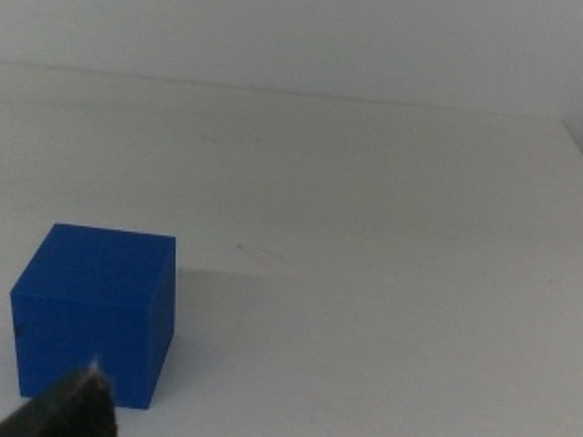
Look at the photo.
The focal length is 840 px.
**what is distance between the blue cube near (94,314) and the surface at (17,352)
Use a full sentence.**
The segment joining the blue cube near (94,314) and the surface at (17,352) has a length of 3.7 centimeters.

**Do you think the blue cube near (94,314) or the surface at (199,232) is closer to the camera? Use a full sentence.**
Measured from the camera, the closer of the blue cube near (94,314) and the surface at (199,232) is the blue cube near (94,314).

**What's the spatial distance between the surface at (324,88) and the surface at (546,370)? Use a full sentence.**
Taking depth into account, the surface at (324,88) and the surface at (546,370) are 32.7 centimeters apart.

**Estimate depth: the surface at (546,370). Use a full sentence.**
The estimated depth of the surface at (546,370) from the camera is 39.6 centimeters.

